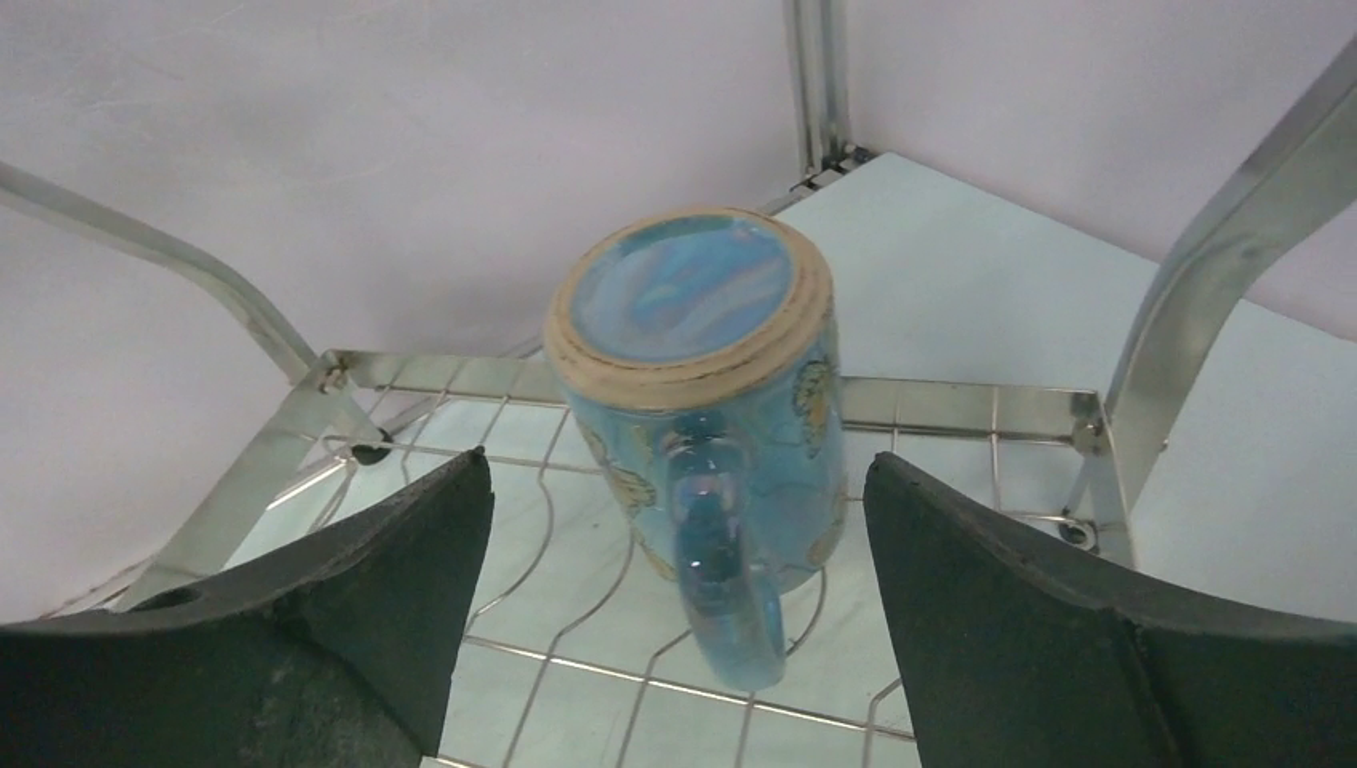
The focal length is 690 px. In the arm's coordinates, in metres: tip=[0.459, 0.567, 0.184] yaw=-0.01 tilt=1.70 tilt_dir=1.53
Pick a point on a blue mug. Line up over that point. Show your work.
Blue mug: at (690, 335)
Spot straight below the gripper: (699, 530)
Offset right in the image ~ 0.003 m
Offset up in the image ~ 0.045 m
Image right, in the arm's axes = (cos(yaw), sin(yaw)) = (cos(-0.01), sin(-0.01)) = (1.000, -0.010)
Image up, in the arm's axes = (-sin(yaw), cos(yaw)) = (0.010, 1.000)
Move = offset right * image right + offset up * image up = 0.003 * (1.000, -0.010) + 0.045 * (0.010, 1.000) = (0.003, 0.045) m
New position = tip + move = (0.459, 0.567) + (0.003, 0.045) = (0.462, 0.612) m
Length of the move = sqrt(0.003**2 + 0.045**2) = 0.045 m
Lined up to begin with (within 0.02 m)? 0.045 >= 0.02, so no
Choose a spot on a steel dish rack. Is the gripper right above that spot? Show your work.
Steel dish rack: at (576, 636)
Spot straight below the gripper: (699, 530)
Offset right in the image ~ -0.064 m
Offset up in the image ~ 0.023 m, after correcting for the viewing angle (in raw pixels, the point is below the landing spot)
Image right, in the arm's axes = (cos(yaw), sin(yaw)) = (cos(-0.01), sin(-0.01)) = (1.000, -0.010)
Image up, in the arm's axes = (-sin(yaw), cos(yaw)) = (0.010, 1.000)
Move = offset right * image right + offset up * image up = -0.064 * (1.000, -0.010) + 0.023 * (0.010, 1.000) = (-0.064, 0.024) m
New position = tip + move = (0.459, 0.567) + (-0.064, 0.024) = (0.395, 0.591) m
Length of the move = sqrt((-0.064)**2 + 0.024**2) = 0.068 m
Lined up (within 0.02 m)? 0.068 >= 0.02, so no
